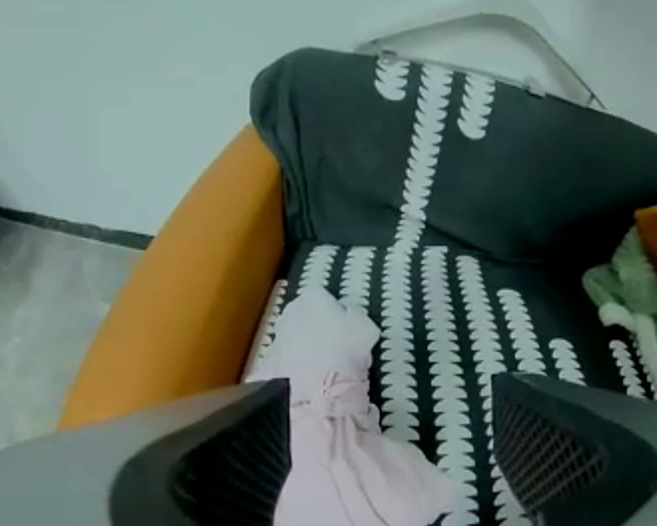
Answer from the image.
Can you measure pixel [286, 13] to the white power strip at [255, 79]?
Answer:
I can't tell, because I don't see any white power strip.
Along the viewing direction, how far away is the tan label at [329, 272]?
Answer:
I can't spot any tan label.
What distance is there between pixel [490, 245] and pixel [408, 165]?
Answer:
about 21.7 cm
